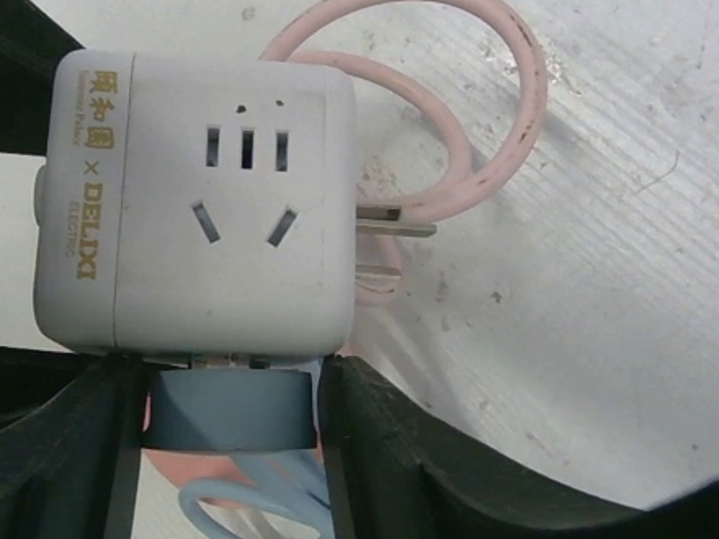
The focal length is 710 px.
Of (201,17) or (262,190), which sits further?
(201,17)

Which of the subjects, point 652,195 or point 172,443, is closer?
point 172,443

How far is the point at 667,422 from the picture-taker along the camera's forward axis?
10.29 inches

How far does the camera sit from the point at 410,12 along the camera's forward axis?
0.29 meters

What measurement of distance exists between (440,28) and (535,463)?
171mm

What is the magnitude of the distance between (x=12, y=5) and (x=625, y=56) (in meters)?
0.21

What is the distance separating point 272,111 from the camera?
13.1cm

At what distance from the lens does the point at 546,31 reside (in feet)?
0.91

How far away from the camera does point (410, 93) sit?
0.915 feet

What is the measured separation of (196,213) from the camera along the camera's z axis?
0.411 ft

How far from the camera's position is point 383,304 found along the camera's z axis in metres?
0.30

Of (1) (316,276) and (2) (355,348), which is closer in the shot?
(1) (316,276)

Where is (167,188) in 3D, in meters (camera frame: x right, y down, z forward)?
(-0.035, -0.015, 0.125)

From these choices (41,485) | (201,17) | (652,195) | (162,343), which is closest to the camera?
(41,485)

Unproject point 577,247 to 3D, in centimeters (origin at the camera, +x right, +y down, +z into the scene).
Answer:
(7.7, -0.8, 27.2)

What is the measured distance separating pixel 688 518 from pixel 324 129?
4.08 inches

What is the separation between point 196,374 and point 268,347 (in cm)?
1.5

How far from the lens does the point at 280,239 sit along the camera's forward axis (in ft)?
0.42

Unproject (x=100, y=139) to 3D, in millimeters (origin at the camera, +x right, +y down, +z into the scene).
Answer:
(-47, -24, 124)

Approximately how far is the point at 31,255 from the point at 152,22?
0.14 meters

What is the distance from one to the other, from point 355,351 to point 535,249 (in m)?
0.08

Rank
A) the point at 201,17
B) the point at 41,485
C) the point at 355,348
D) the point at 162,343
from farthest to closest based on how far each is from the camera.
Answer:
the point at 201,17
the point at 355,348
the point at 162,343
the point at 41,485

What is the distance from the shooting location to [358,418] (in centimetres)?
11.1
